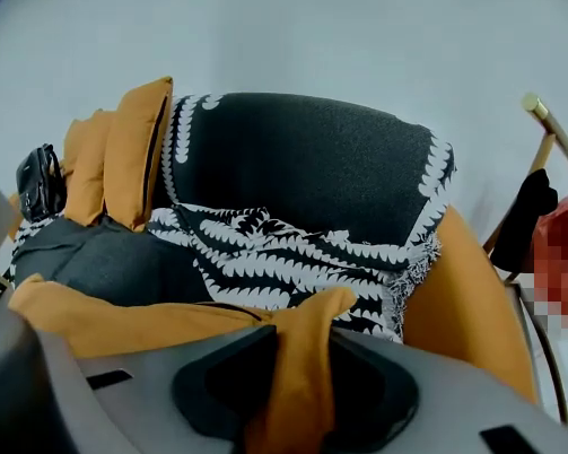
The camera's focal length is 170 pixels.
<question>How far does the surface at (264, 171) lie from the point of view of this shot?</question>
<answer>Along the camera's viewing axis, the surface at (264, 171) is 32.9 centimetres out.</answer>
<question>Looking at this photo, is the surface at (290, 215) or the surface at (386, 290) farther from where the picture was taken?</question>
<answer>For the surface at (290, 215) versus the surface at (386, 290), the deeper object is the surface at (290, 215).</answer>
<question>Which has the larger depth value, the surface at (188, 224) or the surface at (278, 139)?</question>
<answer>Of the surface at (188, 224) and the surface at (278, 139), the more distant from the viewpoint is the surface at (188, 224).</answer>
<question>what depth is the surface at (312, 165) at</question>
<answer>In camera coordinates, the surface at (312, 165) has a depth of 29.9 centimetres.</answer>
<question>I'd like the distance from the camera to the surface at (216, 146).</question>
<answer>Looking through the camera, the surface at (216, 146) is about 34.2 centimetres away.</answer>
<question>Give an estimate of the distance between the surface at (188, 224) and the surface at (290, 215).</question>
<answer>Between the surface at (188, 224) and the surface at (290, 215), the distance is 22.3 centimetres.</answer>
